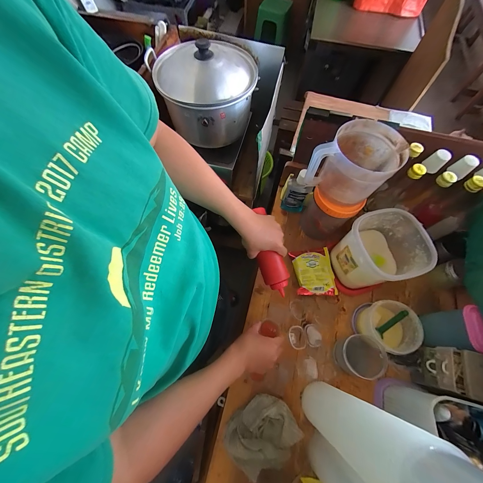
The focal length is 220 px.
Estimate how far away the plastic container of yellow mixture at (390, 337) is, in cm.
55.0
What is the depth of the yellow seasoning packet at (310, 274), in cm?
63.6
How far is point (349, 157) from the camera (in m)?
0.429
